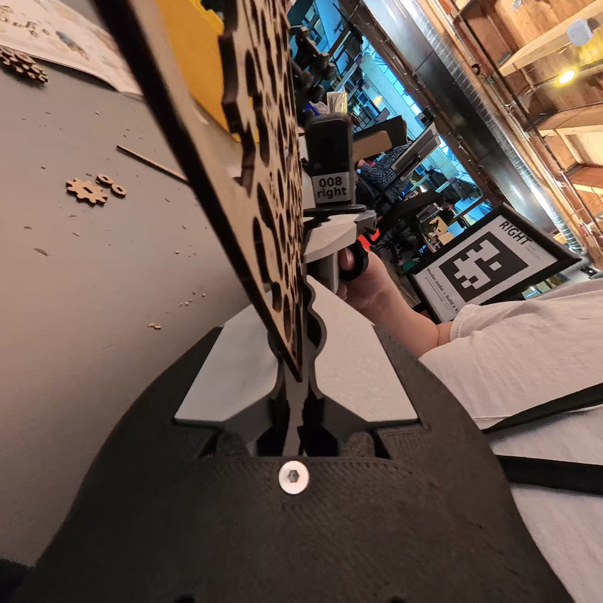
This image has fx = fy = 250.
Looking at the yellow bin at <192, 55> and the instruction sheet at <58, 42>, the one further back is the yellow bin.
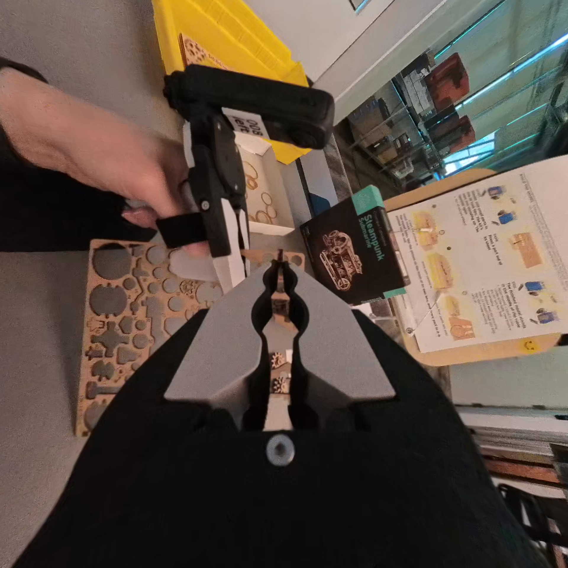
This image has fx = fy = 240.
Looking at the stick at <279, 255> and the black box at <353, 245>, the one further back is the black box.
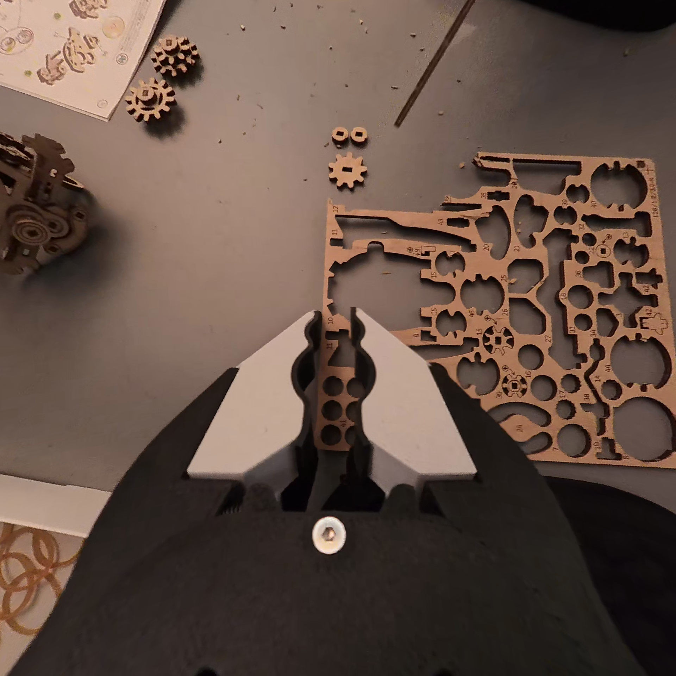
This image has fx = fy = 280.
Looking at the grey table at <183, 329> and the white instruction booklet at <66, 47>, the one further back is the white instruction booklet.
